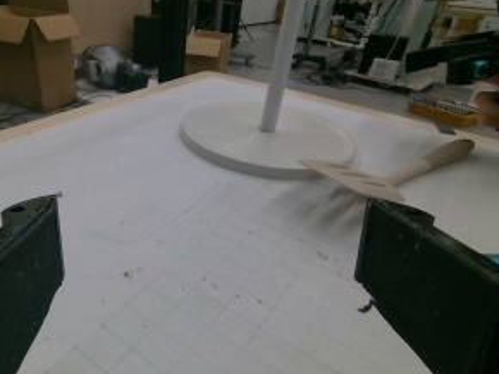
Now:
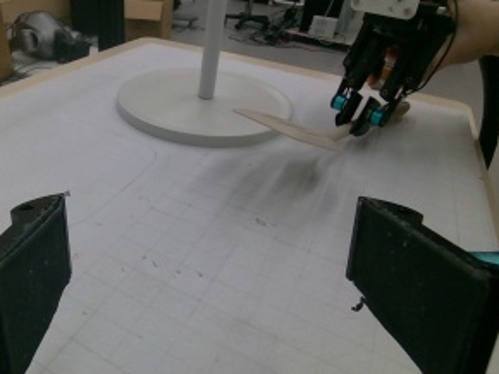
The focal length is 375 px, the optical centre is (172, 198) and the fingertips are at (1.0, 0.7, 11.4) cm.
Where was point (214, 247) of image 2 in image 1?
[274, 276]
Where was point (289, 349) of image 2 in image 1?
out of view
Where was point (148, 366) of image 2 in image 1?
out of view
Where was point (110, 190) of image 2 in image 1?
[173, 211]
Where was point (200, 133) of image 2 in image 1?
[261, 164]
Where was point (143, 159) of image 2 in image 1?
[205, 184]
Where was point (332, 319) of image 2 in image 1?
[401, 364]
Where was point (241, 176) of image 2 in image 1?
[303, 209]
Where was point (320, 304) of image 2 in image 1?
[387, 346]
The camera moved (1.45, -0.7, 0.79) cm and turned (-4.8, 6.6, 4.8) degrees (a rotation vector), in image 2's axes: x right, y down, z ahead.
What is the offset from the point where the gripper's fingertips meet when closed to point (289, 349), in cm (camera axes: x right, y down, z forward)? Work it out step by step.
In image 1: out of view, so can't triangulate
Depth: about 20.0 cm
Right of the camera = (x - centre x) * depth / focal length = (289 - 172) * 20.0 / 375 = 6.2 cm
Down from the camera = (y - centre y) * depth / focal length = (349 - 198) * 20.0 / 375 = 8.1 cm
From the fingertips = (right, down, depth) - fingertips = (6.2, 8.1, 20.0) - (1.0, 0.7, 11.4) = (5.2, 7.4, 8.6) cm
Between the fingers? no
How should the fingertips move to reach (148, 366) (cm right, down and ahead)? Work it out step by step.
In image 1: out of view, so can't triangulate
Depth: about 18.8 cm
Right of the camera = (x - centre x) * depth / focal length = (148 - 172) * 18.8 / 375 = -1.2 cm
Down from the camera = (y - centre y) * depth / focal length = (366 - 198) * 18.8 / 375 = 8.4 cm
From the fingertips = (right, down, depth) - fingertips = (-1.2, 8.4, 18.8) - (1.0, 0.7, 11.4) = (-2.2, 7.7, 7.4) cm
Between the fingers? no
